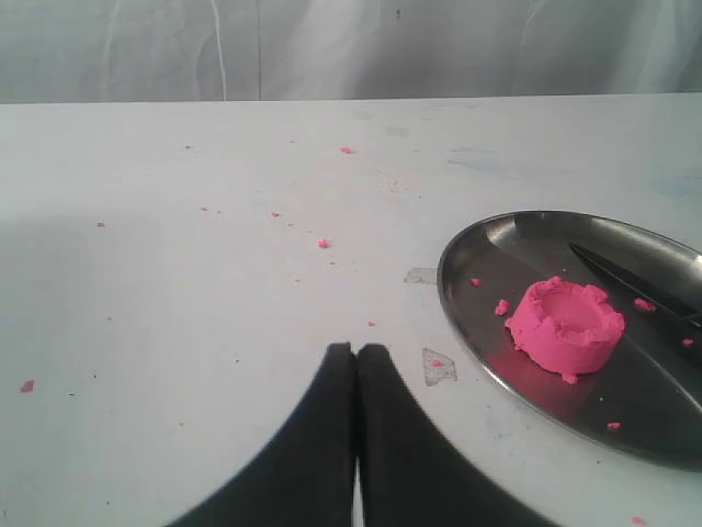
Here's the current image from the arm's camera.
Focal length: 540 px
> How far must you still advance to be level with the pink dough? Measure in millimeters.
About 205 millimetres.
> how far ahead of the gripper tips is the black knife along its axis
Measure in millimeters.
About 297 millimetres.
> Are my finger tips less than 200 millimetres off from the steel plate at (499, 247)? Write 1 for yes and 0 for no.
0
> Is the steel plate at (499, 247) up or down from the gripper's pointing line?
Down.
